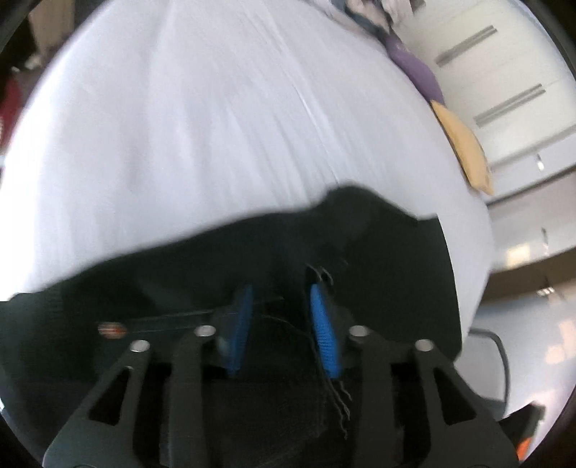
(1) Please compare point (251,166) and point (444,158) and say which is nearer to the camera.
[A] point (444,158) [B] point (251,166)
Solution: B
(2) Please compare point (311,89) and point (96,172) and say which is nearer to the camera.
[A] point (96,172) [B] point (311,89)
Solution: A
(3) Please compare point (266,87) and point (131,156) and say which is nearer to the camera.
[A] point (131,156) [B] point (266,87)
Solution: A
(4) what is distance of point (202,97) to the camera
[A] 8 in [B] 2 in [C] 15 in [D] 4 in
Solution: A
